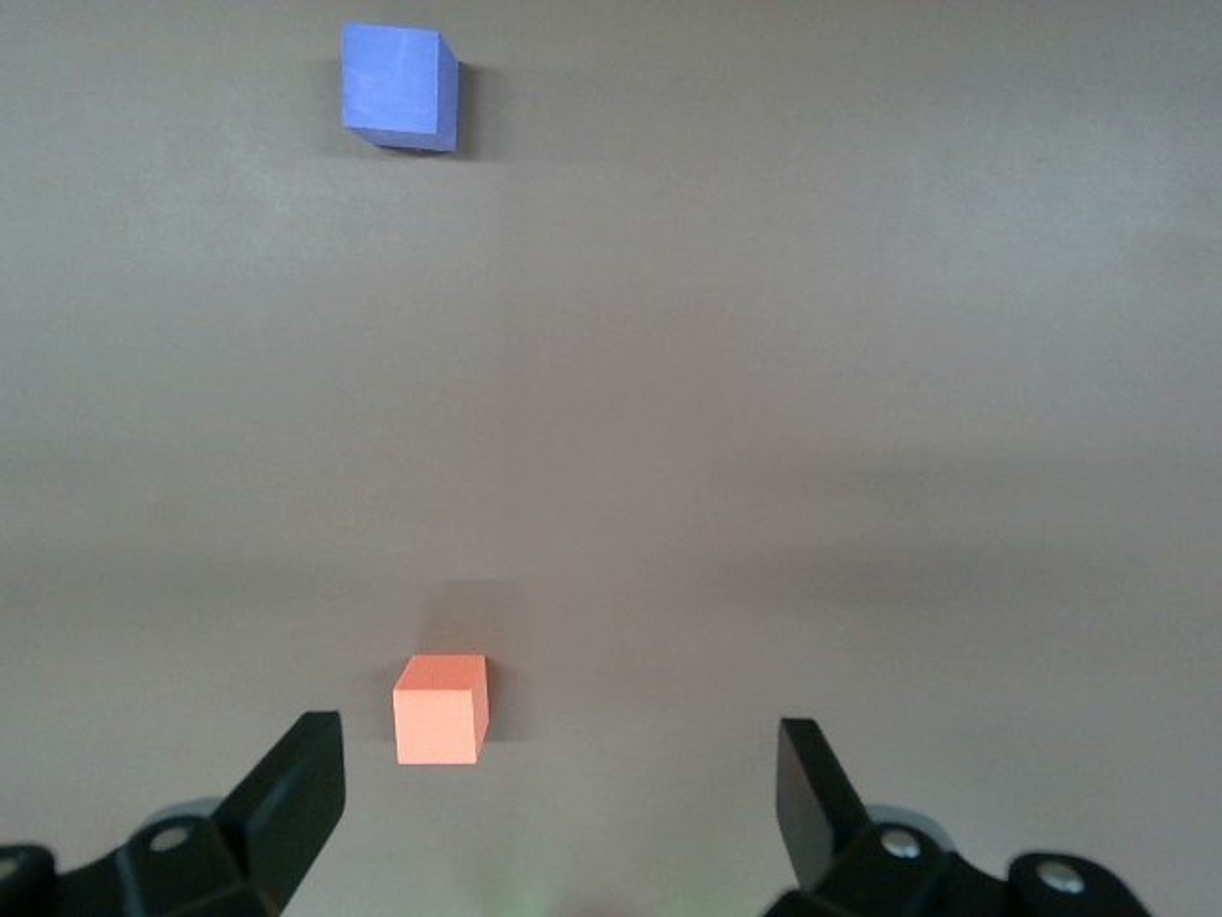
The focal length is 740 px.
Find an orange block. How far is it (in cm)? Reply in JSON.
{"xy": [442, 709], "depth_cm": 55.9}
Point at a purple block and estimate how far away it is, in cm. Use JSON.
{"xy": [398, 86], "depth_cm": 46.0}
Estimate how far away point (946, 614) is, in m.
0.609
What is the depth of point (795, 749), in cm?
13.6
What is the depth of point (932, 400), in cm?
56.9
